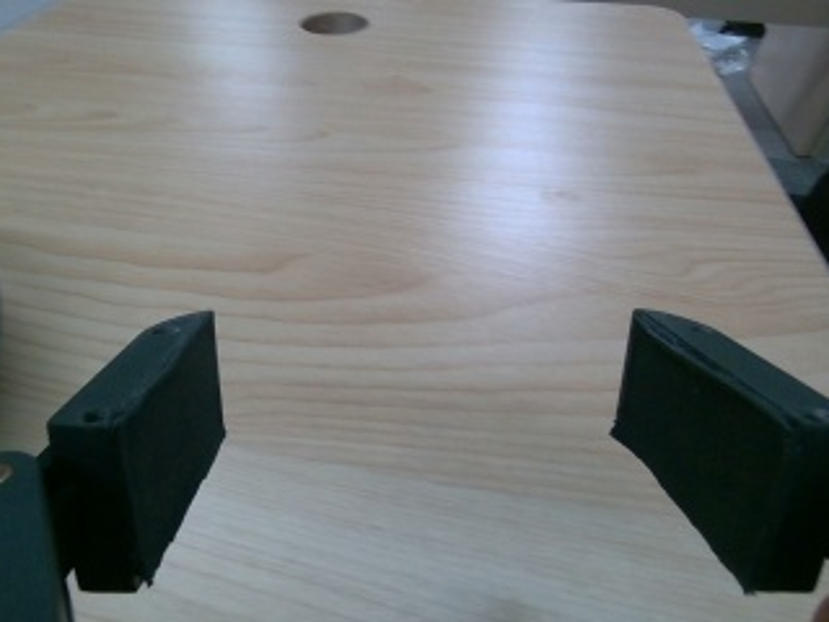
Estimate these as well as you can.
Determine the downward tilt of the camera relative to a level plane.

~45 deg

